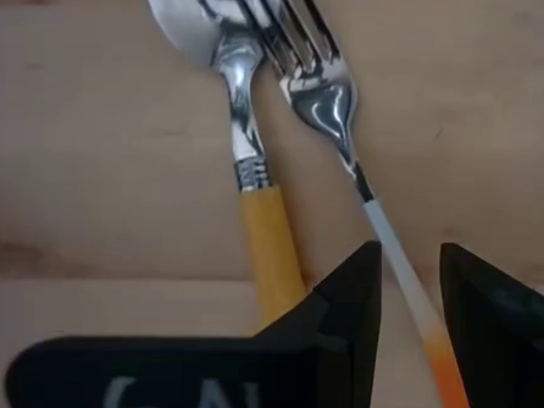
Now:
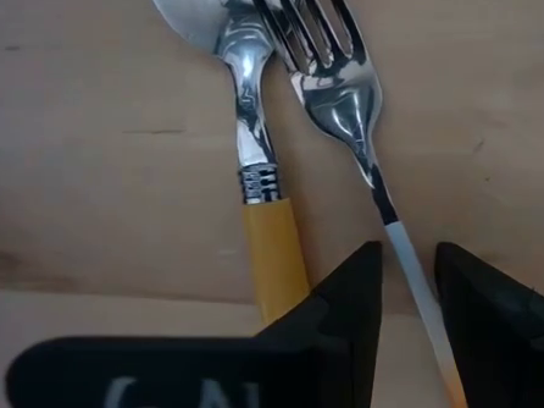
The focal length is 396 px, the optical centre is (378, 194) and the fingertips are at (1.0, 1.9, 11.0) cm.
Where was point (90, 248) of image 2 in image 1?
[104, 238]
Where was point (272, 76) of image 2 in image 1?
[261, 82]
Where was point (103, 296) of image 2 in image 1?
[115, 279]
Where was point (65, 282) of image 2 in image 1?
[82, 269]
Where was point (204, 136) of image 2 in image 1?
[202, 137]
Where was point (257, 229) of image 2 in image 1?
[251, 212]
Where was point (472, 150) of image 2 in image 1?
[433, 139]
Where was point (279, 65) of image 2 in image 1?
[268, 72]
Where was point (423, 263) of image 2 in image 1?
[399, 236]
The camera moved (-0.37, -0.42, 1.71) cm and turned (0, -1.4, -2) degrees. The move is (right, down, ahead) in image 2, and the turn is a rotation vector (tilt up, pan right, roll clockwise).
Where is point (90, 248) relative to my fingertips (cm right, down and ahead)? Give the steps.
Same point in image 1: (104, 238)
Lens distortion: small
Without the rotation = (104, 238) rotated by (0, 1.4, 2) degrees = (117, 228)
Shift in x = 117 - 90 = 27 px
Pixels from centre = 117 - 378 = -261 px
Depth = (focal length · move right - pixels from centre · move ahead) / shift = (396 · (-0.37) - (-261) · 1.71) / 27 = (-146.52 - (-446.31)) / 27 = 299.79 / 27 = 11.1 cm
Right of the camera = (x - centre x) · depth / focal length = (90 - 378) · 11.1 / 396 = -8.1 cm
Down from the camera = (y - centre y) · depth / focal length = (248 - 194) · 11.1 / 396 = 1.5 cm
Offset = (right, down, depth) - fingertips = (-8.1, 1.5, 11.1) - (1.0, 1.9, 11.0) = (-9.1, -0.4, 0.1) cm
Is that point where the fingertips would close? no
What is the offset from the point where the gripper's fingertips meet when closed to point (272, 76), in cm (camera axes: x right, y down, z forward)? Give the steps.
Same point in image 1: (261, 82)
Lens distortion: small
Without the rotation = (261, 82) rotated by (0, 1.4, 2) degrees = (275, 79)
Shift in x = 275 - 272 = 3 px, too small to triangulate
Depth ≈ 10.0 cm
Right of the camera = (x - centre x) · depth / focal length = (272 - 378) · 10.0 / 396 = -2.7 cm
Down from the camera = (y - centre y) · depth / focal length = (76 - 194) · 10.0 / 396 = -3.0 cm
Offset = (right, down, depth) - fingertips = (-2.7, -3.0, 10.0) - (1.0, 1.9, 11.0) = (-3.7, -4.9, -1.0) cm
Is that point where the fingertips would close? no
